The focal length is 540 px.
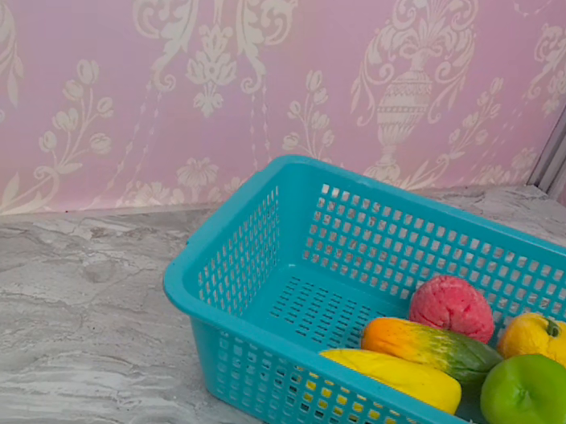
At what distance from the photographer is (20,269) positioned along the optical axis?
0.487m

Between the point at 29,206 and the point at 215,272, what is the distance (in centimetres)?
28.8

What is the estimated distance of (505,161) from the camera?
2.930 feet

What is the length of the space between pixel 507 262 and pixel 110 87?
0.423 meters

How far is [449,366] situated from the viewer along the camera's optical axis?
0.439m

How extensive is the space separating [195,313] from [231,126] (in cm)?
34.8

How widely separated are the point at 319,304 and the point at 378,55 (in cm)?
31.4

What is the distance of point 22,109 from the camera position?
1.753ft

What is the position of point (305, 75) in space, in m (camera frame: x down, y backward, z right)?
(-0.148, -0.657, 0.024)

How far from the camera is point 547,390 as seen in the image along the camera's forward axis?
397 mm

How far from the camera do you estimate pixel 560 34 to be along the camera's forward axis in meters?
0.800

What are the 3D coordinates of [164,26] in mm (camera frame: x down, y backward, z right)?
(-173, -556, -123)

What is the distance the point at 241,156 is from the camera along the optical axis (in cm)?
67.3

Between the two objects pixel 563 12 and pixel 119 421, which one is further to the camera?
pixel 563 12

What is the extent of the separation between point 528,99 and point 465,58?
0.157 metres

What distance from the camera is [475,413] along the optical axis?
447mm

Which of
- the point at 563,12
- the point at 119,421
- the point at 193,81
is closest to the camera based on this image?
the point at 119,421

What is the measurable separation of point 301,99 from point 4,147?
1.109 ft

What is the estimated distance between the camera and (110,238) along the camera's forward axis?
55.7 centimetres

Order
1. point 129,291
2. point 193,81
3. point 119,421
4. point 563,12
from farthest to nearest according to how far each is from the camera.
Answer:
1. point 563,12
2. point 193,81
3. point 129,291
4. point 119,421

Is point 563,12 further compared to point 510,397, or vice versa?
point 563,12

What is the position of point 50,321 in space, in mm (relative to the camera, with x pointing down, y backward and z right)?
(88, -442, -199)

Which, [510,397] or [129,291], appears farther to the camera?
[129,291]
